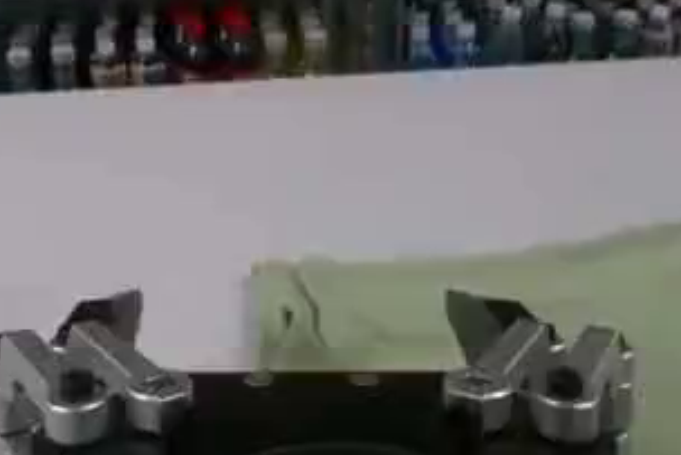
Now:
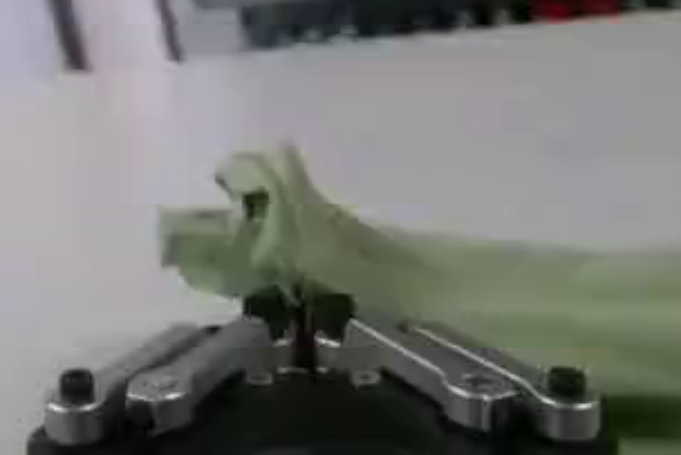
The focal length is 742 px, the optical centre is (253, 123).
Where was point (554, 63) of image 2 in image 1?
[85, 153]
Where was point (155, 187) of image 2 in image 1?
out of view
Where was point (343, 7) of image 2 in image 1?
out of view
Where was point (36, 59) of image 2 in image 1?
out of view
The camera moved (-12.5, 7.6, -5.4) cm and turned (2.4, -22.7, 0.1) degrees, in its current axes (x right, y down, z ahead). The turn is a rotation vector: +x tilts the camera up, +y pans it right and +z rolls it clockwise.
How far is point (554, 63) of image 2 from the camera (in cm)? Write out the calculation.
In image 1: (85, 153)
Lens distortion: small
Without the rotation = (85, 153) rotated by (-2.4, 22.7, -0.1) degrees = (383, 184)
Parallax in x = 383 - 554 = -171 px
Pixels from centre = 383 - 253 = 130 px
Depth = (focal length * move right - pixels from centre * move ahead) / parallax = (742 * (-12.5) - 130 * (-5.4)) / (-171) = (-9275 - (-702)) / (-171) = -8573 / (-171) = 50.1 cm
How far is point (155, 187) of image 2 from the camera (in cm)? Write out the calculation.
In image 1: out of view, so can't triangulate
Depth by eye ≈ 42.8 cm
